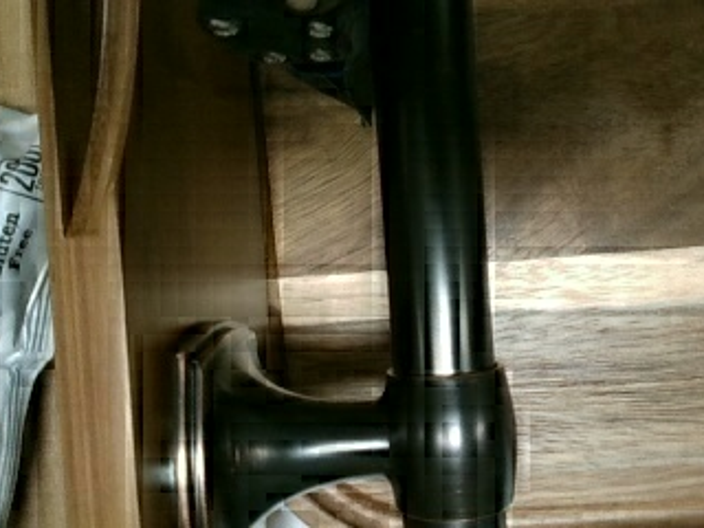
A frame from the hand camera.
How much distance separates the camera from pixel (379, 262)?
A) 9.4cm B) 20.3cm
B
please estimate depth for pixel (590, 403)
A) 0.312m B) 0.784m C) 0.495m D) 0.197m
D
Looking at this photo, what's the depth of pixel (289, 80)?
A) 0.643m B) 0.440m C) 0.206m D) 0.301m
C
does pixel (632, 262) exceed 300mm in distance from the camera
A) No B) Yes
A
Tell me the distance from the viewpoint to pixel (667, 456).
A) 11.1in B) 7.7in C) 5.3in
B
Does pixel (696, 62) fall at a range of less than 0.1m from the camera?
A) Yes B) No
B
